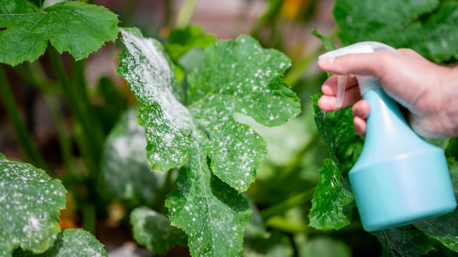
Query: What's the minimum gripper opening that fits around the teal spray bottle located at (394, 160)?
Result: Approximately 3.4 inches
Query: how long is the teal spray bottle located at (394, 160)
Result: Approximately 6.9 inches
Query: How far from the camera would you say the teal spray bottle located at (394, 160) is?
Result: Approximately 18.0 inches
